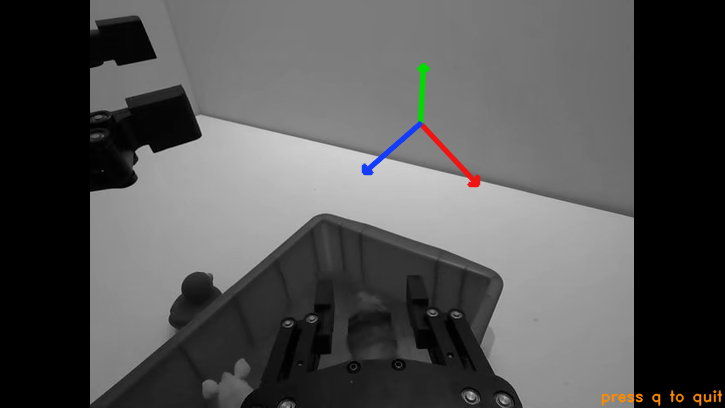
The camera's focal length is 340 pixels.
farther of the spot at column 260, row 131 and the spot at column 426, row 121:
spot at column 260, row 131
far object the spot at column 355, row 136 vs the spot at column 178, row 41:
spot at column 178, row 41
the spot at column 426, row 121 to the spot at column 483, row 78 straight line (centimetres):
10.3
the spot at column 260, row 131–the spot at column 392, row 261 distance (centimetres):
49.0
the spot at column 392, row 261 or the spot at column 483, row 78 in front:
spot at column 392, row 261
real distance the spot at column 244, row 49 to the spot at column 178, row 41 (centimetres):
20.1
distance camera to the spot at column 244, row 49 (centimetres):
62.5
